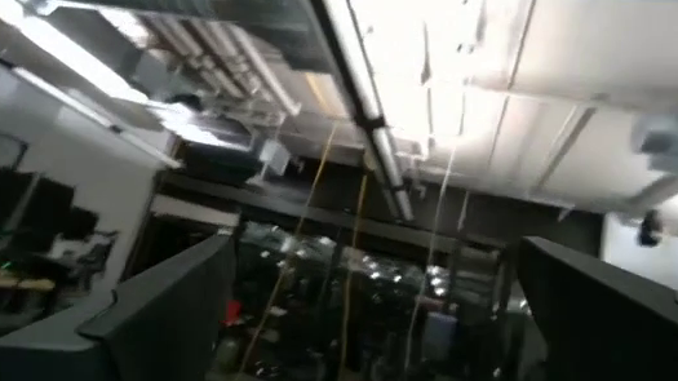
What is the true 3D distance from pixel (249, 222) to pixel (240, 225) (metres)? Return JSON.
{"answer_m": 0.12}

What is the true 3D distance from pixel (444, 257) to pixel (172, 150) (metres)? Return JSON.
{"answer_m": 3.64}

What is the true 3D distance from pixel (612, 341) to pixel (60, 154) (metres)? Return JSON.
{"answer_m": 5.45}

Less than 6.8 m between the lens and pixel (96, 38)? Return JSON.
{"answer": true}

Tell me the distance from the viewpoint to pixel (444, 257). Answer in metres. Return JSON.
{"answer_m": 4.51}

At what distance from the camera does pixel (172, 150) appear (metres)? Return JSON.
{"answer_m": 5.43}

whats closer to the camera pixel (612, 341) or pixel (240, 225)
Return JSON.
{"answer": "pixel (612, 341)"}

